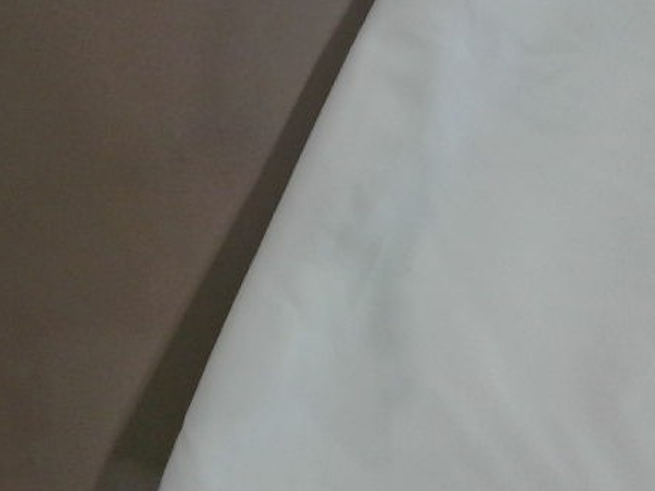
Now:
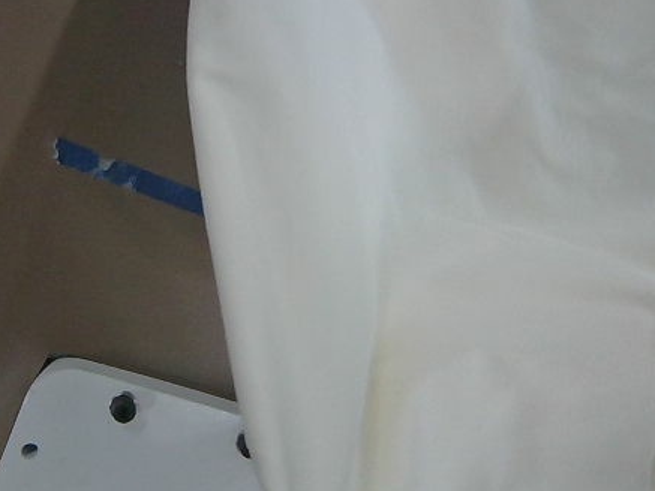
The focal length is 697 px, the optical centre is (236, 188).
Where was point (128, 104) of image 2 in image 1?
out of view
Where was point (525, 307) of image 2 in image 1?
out of view
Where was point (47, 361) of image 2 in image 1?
out of view
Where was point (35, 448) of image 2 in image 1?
out of view
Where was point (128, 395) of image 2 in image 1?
out of view
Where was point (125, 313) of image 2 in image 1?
out of view
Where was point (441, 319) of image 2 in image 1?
out of view
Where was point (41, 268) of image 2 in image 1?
out of view
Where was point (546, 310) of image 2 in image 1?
out of view
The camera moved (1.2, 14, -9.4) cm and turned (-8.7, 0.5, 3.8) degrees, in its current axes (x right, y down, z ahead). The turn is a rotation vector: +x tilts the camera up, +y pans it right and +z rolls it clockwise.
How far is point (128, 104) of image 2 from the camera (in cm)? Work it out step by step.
Match in image 1: out of view, so can't triangulate
Depth ≈ 29.3 cm
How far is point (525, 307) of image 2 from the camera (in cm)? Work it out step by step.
Match in image 1: out of view, so can't triangulate
Depth ≈ 33.9 cm
